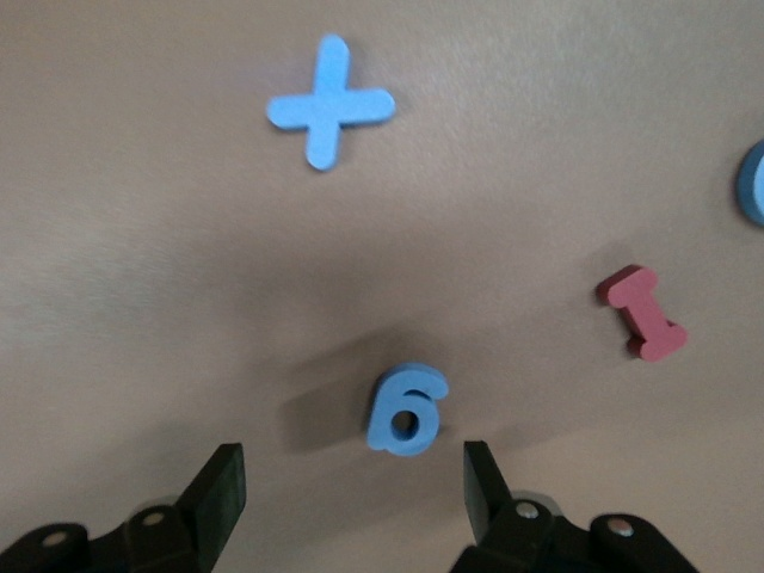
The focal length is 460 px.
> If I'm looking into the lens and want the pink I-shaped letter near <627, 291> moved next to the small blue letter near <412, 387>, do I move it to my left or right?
right
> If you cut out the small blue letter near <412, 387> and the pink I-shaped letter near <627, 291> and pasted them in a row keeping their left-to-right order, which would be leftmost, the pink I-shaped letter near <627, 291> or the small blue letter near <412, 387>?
the small blue letter
